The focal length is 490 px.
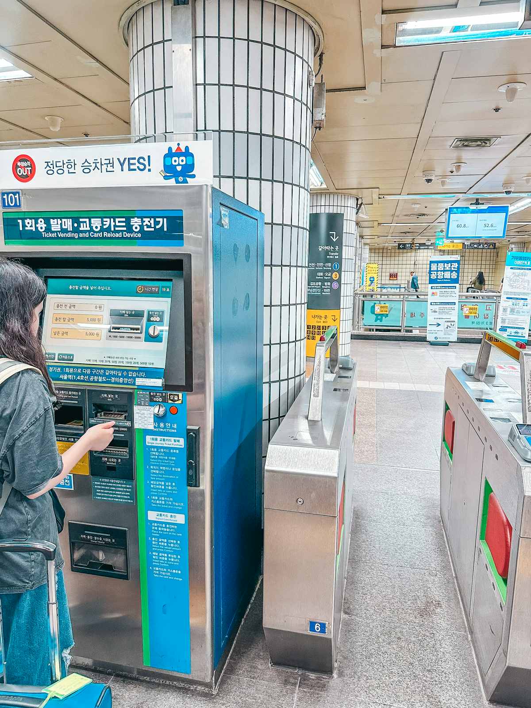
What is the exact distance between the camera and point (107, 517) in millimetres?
1729

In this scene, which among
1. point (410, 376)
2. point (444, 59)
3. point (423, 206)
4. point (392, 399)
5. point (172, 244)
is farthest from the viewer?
point (423, 206)

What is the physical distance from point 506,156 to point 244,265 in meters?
5.47

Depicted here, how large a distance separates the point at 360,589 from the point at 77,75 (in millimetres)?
3886

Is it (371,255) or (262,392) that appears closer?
(262,392)

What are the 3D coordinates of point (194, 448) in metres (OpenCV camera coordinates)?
(-0.23, 0.31, 1.61)

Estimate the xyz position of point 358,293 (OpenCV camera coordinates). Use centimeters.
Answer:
(217, -141, 1141)

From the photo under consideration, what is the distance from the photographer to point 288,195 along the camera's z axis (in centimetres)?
244

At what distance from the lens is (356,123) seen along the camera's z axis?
4637 millimetres

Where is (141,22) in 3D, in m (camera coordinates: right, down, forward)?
(-0.60, -1.60, 2.37)

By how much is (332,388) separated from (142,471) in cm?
106

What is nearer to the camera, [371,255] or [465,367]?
[465,367]

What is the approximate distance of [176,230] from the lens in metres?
1.54

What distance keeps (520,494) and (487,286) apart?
23953 mm

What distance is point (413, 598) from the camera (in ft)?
7.51

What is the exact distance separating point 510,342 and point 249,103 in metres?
1.56

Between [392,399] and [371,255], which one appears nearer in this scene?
[392,399]

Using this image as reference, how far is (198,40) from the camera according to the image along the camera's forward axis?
7.13 feet

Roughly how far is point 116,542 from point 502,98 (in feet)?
14.3

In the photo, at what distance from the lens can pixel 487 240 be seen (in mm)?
20844

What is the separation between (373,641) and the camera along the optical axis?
201cm

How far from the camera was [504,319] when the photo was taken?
27.1 feet

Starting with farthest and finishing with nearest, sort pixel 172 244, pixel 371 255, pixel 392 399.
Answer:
pixel 371 255
pixel 392 399
pixel 172 244
